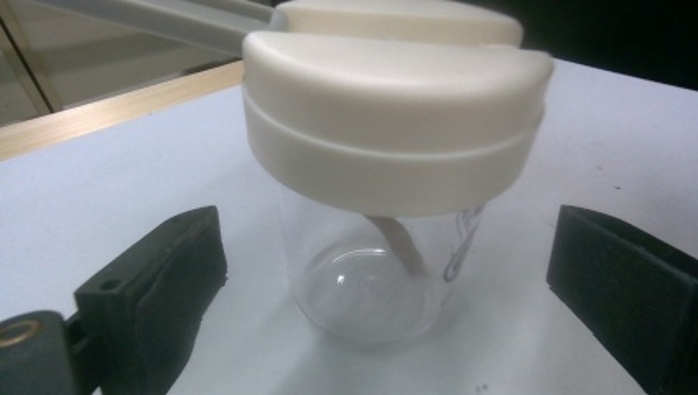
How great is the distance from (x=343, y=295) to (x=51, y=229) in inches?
6.24

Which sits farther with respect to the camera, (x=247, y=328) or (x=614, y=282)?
(x=247, y=328)

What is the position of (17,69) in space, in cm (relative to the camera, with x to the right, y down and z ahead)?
(-96.1, -37.1, 102.9)

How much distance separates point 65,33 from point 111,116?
107.7 cm

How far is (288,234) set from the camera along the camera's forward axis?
0.628 feet

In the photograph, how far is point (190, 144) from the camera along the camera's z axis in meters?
0.253

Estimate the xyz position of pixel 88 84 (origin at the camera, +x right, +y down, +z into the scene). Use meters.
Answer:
(-0.869, -0.377, 1.179)

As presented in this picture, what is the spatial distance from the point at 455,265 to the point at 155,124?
9.41 inches

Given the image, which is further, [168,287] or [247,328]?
[247,328]

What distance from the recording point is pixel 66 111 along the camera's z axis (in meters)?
0.325

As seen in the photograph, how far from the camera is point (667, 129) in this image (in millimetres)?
297

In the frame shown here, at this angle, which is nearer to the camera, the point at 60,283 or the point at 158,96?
the point at 60,283

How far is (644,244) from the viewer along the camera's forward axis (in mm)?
68

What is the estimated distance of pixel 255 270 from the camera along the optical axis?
0.567ft

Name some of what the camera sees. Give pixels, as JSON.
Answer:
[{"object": "small clear jar", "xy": [371, 280]}]

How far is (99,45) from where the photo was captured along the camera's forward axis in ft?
3.781

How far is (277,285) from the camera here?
0.548 ft

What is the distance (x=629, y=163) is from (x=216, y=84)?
37.8 centimetres
